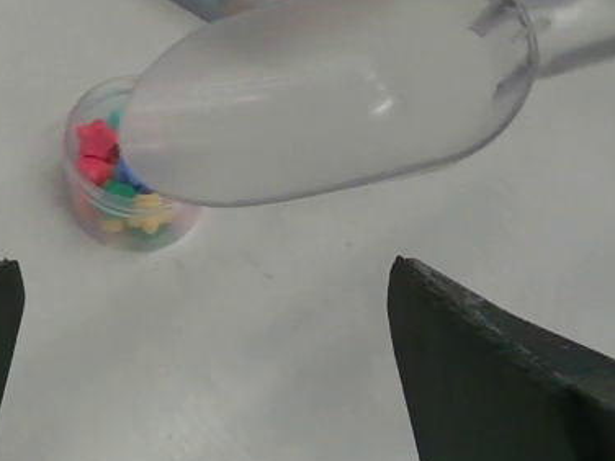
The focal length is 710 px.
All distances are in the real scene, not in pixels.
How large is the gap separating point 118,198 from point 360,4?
0.202 meters

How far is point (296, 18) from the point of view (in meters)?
0.197

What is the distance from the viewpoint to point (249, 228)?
430 millimetres

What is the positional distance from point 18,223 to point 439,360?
13.28 inches

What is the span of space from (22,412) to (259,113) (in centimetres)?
25.0

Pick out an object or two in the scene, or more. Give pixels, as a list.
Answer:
- clear plastic scoop [331,92]
- small clear jar [134,218]

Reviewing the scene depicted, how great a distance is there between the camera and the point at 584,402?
0.262 ft

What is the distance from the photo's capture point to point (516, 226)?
1.545 ft

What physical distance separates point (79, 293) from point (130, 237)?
4.2cm

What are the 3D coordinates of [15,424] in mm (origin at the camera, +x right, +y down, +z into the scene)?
(-151, 101, 355)

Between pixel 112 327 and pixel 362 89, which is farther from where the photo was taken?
pixel 112 327

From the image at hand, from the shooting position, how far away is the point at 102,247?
0.405 meters

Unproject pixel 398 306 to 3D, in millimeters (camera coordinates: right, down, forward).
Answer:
(17, 15, 145)

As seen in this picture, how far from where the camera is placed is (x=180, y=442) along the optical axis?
37.1 centimetres

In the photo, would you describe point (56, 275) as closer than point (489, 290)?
Yes

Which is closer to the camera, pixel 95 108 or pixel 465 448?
pixel 465 448

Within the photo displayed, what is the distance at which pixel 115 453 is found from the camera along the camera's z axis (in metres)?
0.361

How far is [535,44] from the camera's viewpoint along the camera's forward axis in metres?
0.202
